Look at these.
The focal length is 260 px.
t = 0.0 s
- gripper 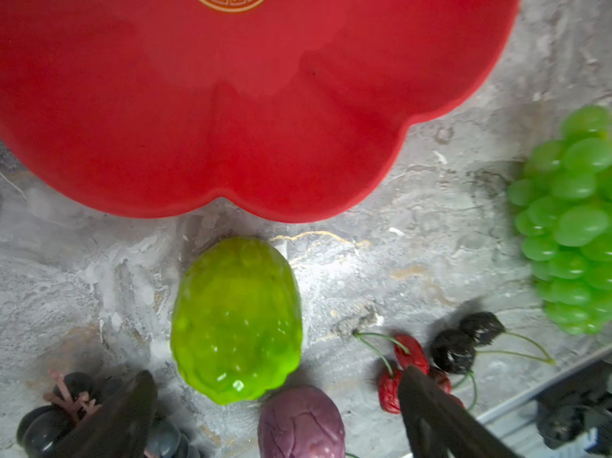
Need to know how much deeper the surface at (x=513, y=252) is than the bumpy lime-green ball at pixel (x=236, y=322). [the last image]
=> Something like 5.1 in.
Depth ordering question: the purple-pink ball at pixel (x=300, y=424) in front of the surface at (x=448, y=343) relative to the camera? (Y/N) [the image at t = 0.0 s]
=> Y.
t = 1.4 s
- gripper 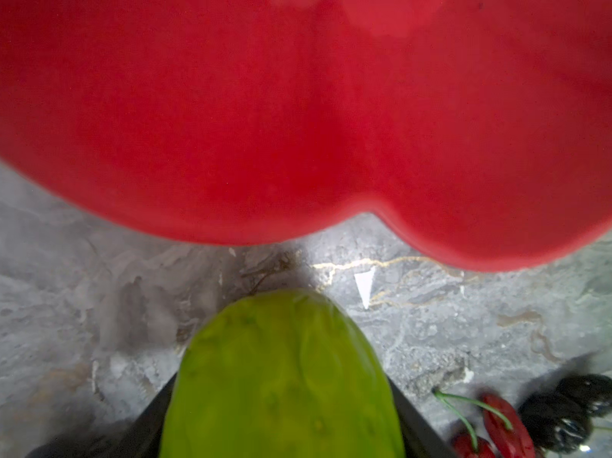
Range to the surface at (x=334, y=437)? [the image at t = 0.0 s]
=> Maybe 6.2 in.
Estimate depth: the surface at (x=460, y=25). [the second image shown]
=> 3.7 in.
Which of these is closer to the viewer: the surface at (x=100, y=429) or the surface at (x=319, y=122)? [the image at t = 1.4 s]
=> That would be the surface at (x=319, y=122).
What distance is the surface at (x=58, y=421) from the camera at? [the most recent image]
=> That's 3.8 in.
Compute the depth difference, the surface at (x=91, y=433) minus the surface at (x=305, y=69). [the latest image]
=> 1.1 in behind.
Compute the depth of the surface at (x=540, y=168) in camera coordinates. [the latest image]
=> Roughly 3.0 in from the viewpoint.
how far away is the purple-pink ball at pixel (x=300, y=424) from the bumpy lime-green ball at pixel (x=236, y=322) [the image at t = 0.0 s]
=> Estimated: 3.8 in.
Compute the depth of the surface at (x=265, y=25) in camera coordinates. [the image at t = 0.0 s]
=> That's 5.4 in.
